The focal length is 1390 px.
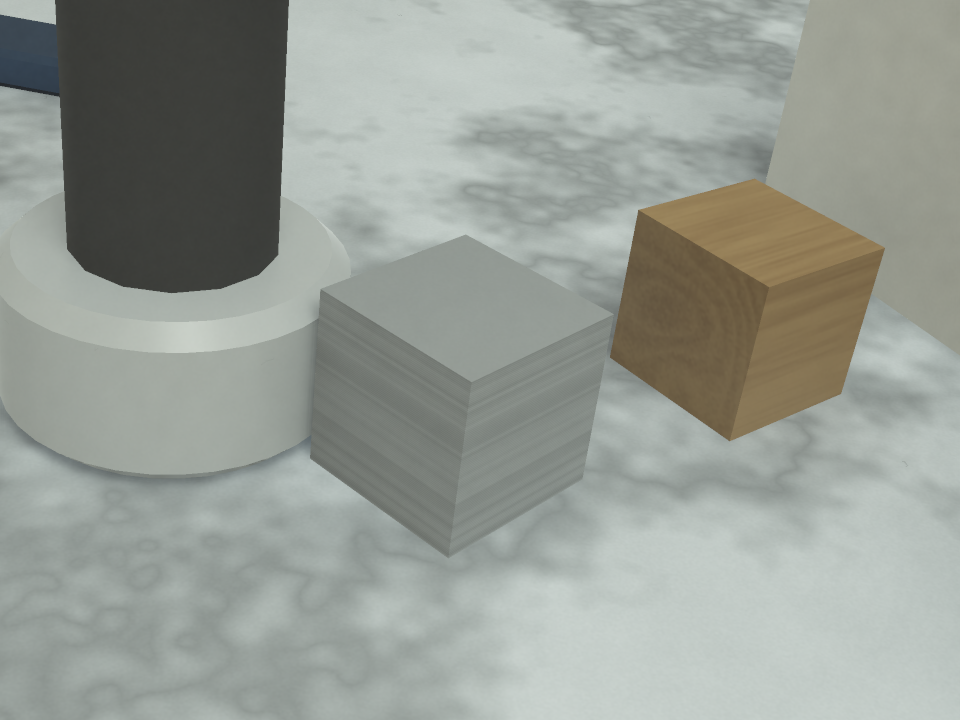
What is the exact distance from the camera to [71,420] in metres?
0.257

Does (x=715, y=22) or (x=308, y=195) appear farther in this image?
(x=715, y=22)

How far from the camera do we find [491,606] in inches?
9.68

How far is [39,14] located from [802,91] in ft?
0.848

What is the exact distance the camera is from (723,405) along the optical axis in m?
0.297

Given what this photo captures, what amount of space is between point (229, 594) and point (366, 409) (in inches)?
1.67

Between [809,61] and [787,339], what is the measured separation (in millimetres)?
110

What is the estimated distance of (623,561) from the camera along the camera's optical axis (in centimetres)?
26.1

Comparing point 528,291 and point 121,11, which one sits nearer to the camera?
point 121,11

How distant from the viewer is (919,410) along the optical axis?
12.54 inches

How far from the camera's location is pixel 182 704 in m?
0.218

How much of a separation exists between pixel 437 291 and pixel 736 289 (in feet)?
0.216

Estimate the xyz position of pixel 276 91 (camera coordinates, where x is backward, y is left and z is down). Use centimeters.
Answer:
(-25.1, 3.7, -4.9)

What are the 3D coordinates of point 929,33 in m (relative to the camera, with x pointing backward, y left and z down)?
(-0.334, -0.108, -0.078)

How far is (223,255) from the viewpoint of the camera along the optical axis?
10.09 inches

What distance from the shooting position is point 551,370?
0.830 feet

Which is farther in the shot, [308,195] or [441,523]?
[308,195]
